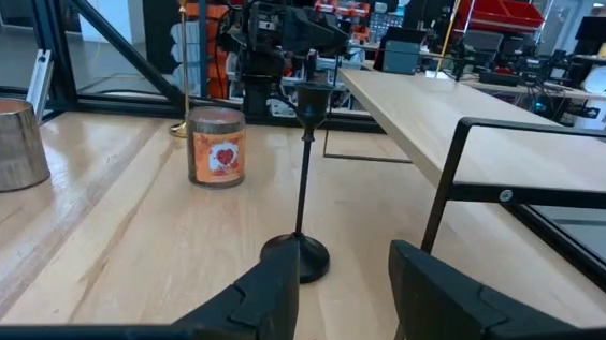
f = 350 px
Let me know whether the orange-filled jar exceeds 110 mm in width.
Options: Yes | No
No

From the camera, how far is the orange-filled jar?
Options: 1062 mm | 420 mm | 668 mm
420 mm

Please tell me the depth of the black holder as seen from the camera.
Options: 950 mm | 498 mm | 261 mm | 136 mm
261 mm

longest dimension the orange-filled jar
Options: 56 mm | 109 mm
109 mm

